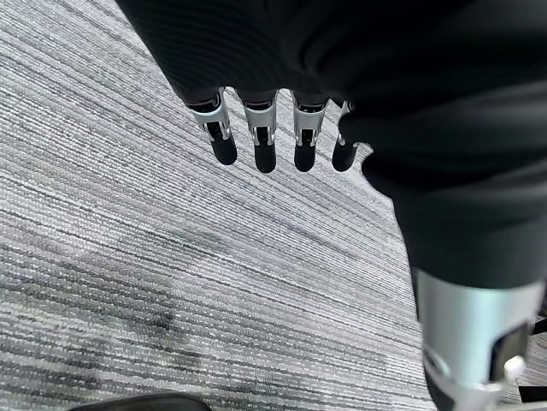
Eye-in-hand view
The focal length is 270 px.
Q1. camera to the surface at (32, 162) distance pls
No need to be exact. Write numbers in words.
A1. Twenty-two centimetres

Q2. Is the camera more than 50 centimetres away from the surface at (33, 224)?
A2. No

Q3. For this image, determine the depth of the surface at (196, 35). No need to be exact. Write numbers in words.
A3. Seven centimetres

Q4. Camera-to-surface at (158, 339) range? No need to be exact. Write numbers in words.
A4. Twenty-two centimetres

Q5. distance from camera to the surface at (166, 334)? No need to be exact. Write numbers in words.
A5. Twenty-three centimetres

